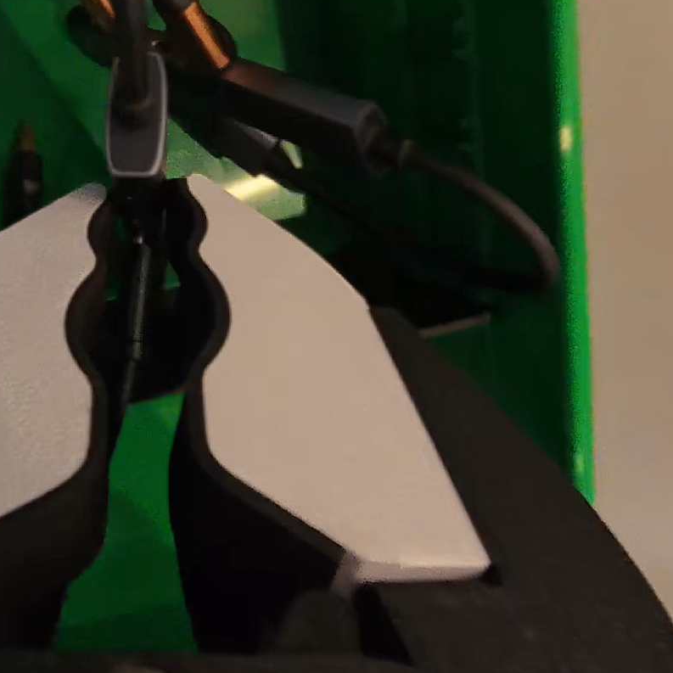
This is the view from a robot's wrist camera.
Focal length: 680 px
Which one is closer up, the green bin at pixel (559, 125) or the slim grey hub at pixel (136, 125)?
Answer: The slim grey hub.
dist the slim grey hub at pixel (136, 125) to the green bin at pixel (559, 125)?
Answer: 9.1 cm.
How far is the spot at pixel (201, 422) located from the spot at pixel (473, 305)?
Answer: 12.6 cm.
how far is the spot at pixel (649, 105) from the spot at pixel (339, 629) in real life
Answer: 26.5 cm.
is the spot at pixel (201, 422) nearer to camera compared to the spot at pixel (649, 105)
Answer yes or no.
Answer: Yes.
